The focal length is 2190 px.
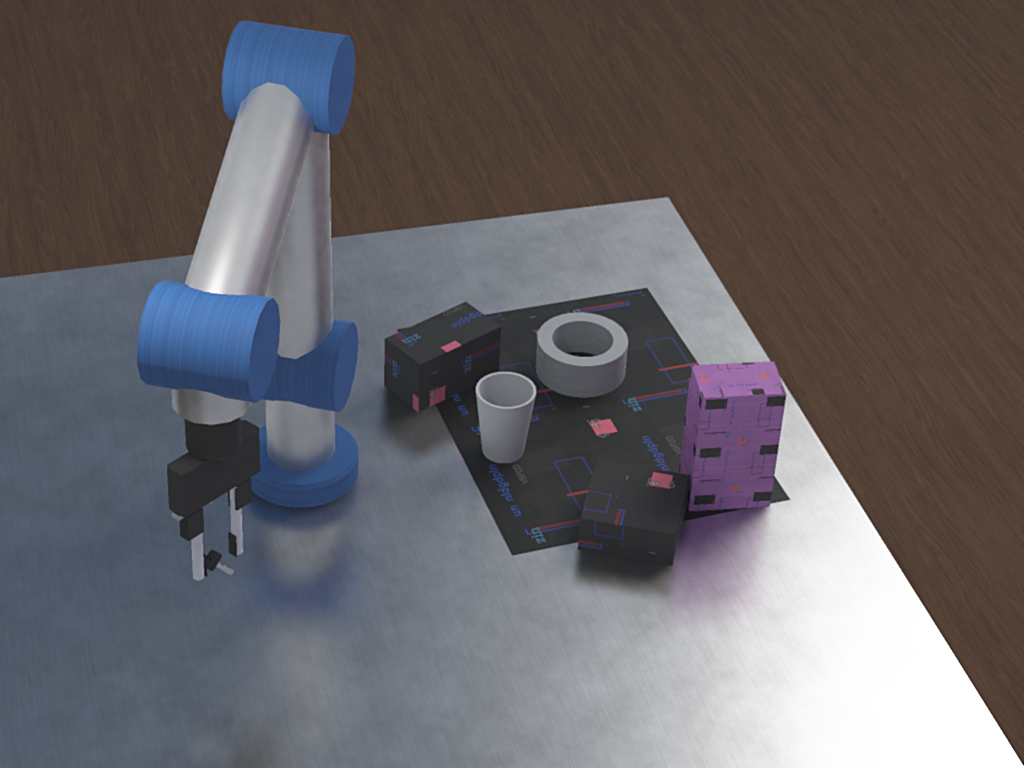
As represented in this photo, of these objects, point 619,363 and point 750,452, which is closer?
point 750,452

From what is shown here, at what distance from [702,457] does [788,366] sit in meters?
1.503

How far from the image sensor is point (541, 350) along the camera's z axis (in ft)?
8.804

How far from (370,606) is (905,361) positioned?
6.038 ft

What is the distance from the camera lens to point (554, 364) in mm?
2670

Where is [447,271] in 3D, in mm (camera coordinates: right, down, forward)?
(-85, -149, 2891)

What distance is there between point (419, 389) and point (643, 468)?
301 mm

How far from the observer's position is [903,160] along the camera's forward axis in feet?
14.873

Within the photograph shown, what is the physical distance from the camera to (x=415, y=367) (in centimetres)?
261.2

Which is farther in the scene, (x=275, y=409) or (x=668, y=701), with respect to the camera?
(x=275, y=409)

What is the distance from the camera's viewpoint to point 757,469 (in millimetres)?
2496

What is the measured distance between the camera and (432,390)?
2.644 meters

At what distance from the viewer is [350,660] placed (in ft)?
7.572

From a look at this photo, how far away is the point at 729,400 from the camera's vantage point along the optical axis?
2429 millimetres

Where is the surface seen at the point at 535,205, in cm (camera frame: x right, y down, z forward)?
(4.7, -35.4, 433.8)

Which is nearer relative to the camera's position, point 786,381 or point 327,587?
point 327,587

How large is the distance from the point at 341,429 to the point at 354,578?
222 mm

